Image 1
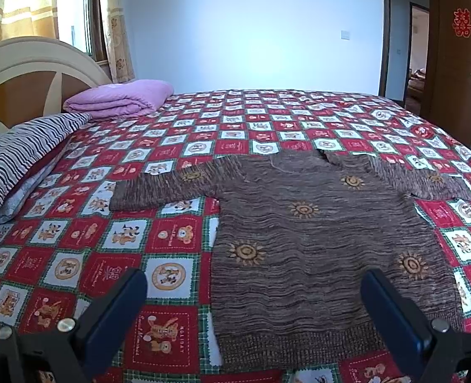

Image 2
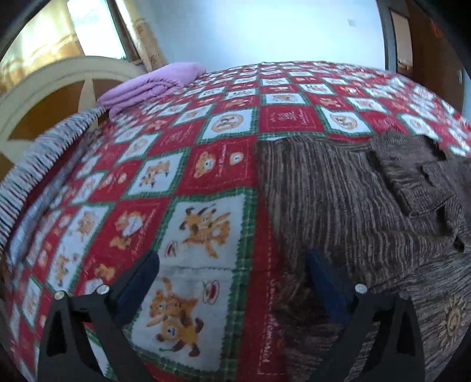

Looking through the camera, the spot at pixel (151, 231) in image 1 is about 1.4 ft away.
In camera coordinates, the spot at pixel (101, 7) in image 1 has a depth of 4.3 ft.
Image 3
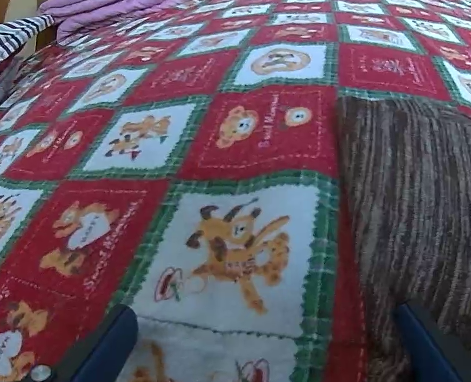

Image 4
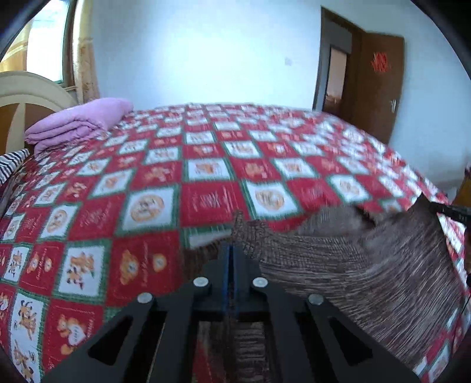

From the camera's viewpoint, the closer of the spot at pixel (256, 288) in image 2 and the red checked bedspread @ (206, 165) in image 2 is the spot at pixel (256, 288) in image 2.
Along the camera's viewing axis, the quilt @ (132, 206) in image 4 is 0.8 ft out.
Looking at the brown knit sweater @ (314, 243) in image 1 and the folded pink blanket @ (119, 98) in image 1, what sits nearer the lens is the brown knit sweater.
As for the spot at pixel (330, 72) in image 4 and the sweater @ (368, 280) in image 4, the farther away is the spot at pixel (330, 72) in image 4.
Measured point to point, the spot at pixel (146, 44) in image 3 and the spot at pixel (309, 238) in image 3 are 1.3 ft apart.
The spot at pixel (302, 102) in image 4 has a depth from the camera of 6.2 ft.
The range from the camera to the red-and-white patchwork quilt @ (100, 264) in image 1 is 1.2 ft.
